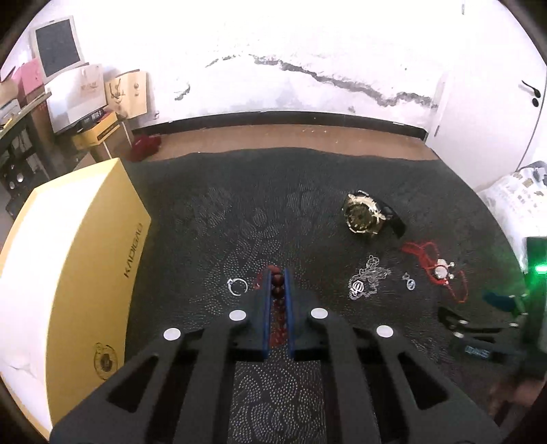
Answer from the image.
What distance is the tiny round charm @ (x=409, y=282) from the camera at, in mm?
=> Its depth is about 203 mm.
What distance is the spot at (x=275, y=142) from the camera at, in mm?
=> Its depth is about 1258 mm.
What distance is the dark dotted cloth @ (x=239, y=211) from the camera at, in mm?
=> Its depth is about 275 mm.
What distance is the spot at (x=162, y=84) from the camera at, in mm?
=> Its depth is about 1091 mm.
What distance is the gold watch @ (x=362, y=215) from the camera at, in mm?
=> Its depth is about 231 mm.
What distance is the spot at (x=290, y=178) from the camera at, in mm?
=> Its depth is about 320 mm.
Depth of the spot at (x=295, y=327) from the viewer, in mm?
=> I'd say 74 mm.
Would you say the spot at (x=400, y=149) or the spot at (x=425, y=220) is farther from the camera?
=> The spot at (x=400, y=149), by depth.
